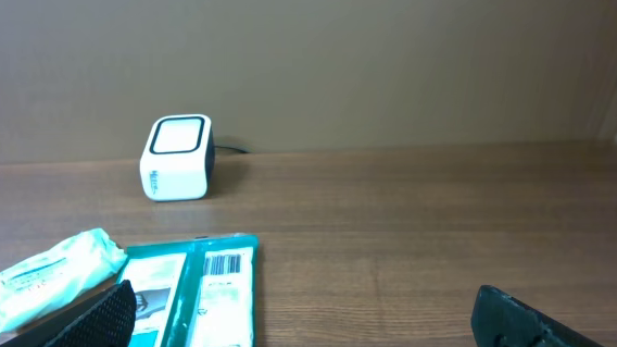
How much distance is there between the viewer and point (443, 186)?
503 mm

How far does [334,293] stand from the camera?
33.2cm

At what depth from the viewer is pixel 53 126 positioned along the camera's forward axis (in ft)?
1.984

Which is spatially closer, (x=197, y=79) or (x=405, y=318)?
(x=405, y=318)

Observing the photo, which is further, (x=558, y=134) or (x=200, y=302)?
(x=558, y=134)

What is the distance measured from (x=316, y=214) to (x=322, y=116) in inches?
8.49

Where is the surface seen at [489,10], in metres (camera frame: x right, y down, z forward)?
(0.273, -0.246, 0.530)

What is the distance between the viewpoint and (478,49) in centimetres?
55.6

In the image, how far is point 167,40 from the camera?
543 millimetres

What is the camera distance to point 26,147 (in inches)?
24.44

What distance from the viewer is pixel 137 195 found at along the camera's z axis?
0.513 meters

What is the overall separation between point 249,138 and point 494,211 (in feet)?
1.306

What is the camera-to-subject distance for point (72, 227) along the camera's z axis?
1.460 feet

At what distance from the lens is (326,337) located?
289 mm

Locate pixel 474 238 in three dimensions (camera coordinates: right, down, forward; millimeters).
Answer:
(186, 73, 396)

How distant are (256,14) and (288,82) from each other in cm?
11.2

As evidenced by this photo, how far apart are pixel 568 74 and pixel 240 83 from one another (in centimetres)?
53.8

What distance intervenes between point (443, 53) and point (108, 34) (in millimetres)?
526

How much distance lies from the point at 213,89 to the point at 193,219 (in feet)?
0.774

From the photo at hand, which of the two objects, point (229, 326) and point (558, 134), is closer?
point (229, 326)

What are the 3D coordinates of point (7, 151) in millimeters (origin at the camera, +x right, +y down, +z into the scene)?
(-546, -39, 624)

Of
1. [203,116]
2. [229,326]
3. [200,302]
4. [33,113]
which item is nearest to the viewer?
[229,326]

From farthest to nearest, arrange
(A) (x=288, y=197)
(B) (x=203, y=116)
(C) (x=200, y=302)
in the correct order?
(B) (x=203, y=116) → (A) (x=288, y=197) → (C) (x=200, y=302)
